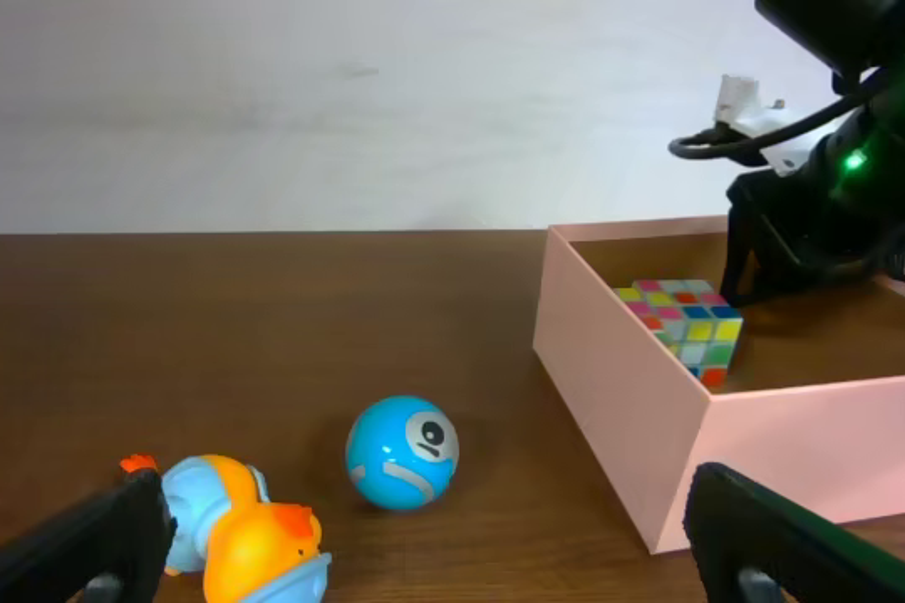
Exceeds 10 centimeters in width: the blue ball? no
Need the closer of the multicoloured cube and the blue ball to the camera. The nearer one is the blue ball.
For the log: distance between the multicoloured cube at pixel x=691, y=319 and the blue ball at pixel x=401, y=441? Around 19.1 centimeters.
